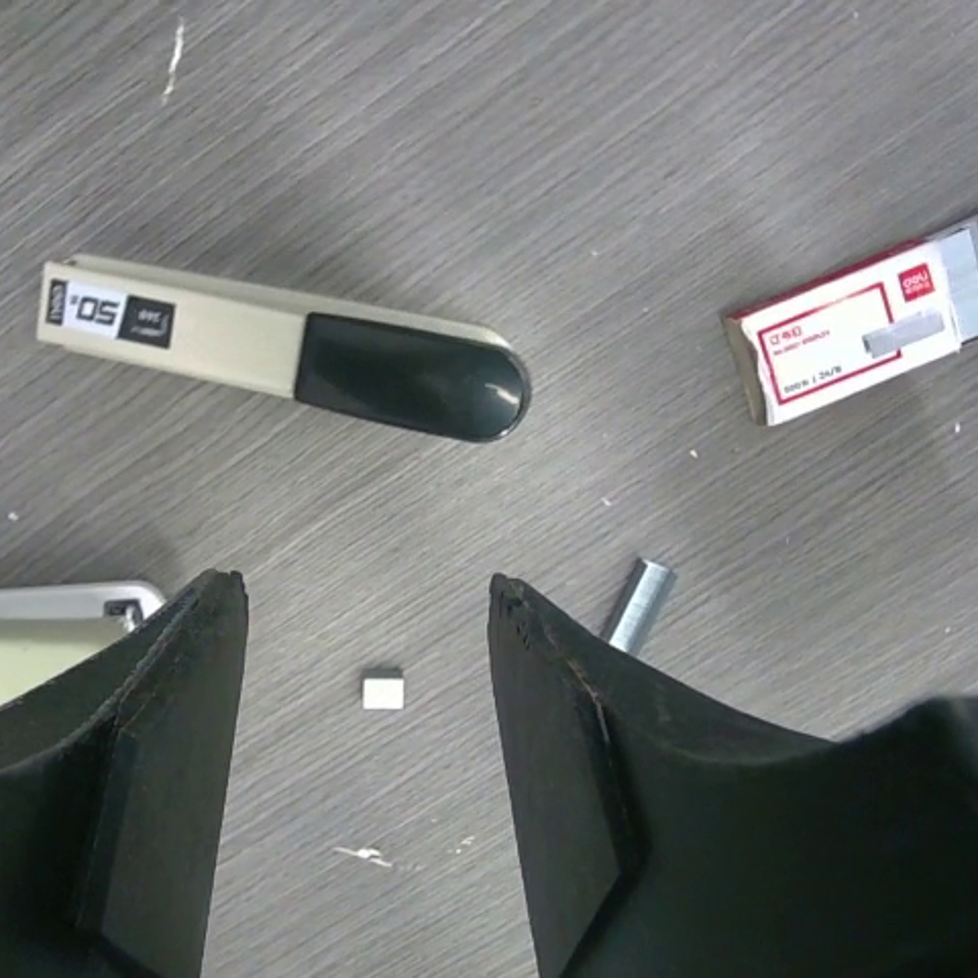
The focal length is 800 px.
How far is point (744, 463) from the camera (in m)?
0.282
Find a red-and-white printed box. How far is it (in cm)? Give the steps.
Location: (875, 320)
Edge pixels: (742, 374), (948, 292)
Apparent size = √((948 − 742)² + (374 − 292)²) = 222 px
Real size ≈ 6.9 cm
Depth = focal length × real size / apparent size = 800 × 6.9 / 222 = 24.9 cm
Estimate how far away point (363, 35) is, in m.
0.246
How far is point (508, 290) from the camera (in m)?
0.266
